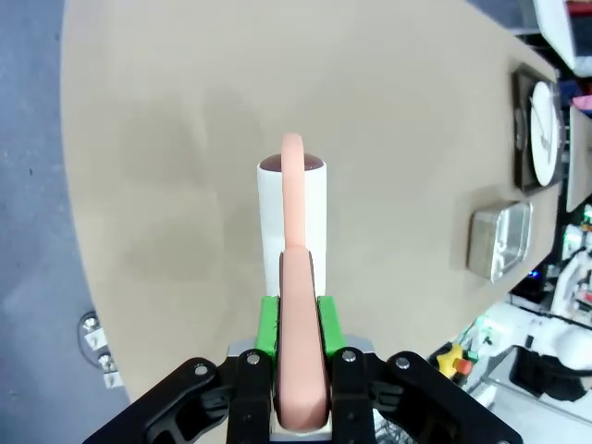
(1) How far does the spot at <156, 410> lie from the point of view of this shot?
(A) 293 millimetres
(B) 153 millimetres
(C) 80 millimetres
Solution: C
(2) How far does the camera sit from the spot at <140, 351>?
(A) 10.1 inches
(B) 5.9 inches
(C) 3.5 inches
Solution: A
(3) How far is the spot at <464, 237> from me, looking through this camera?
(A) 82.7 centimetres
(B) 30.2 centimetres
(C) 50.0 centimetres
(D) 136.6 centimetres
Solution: C
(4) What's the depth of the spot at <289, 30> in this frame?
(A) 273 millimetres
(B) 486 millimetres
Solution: A
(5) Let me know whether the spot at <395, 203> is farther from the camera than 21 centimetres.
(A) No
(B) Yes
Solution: B
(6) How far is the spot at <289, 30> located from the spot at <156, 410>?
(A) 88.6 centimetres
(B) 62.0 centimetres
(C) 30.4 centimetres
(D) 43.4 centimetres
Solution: C
